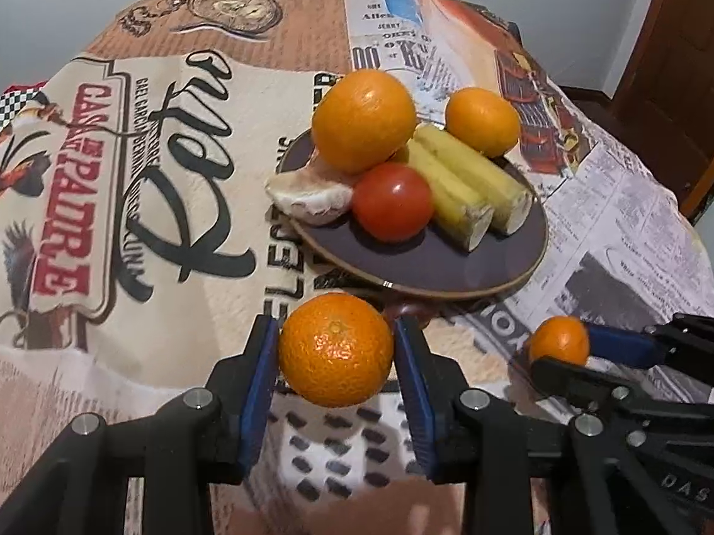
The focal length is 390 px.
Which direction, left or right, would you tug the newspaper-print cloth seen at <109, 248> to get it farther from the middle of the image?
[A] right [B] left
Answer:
B
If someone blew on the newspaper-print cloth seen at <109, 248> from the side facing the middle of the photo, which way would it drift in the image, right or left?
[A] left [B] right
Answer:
A
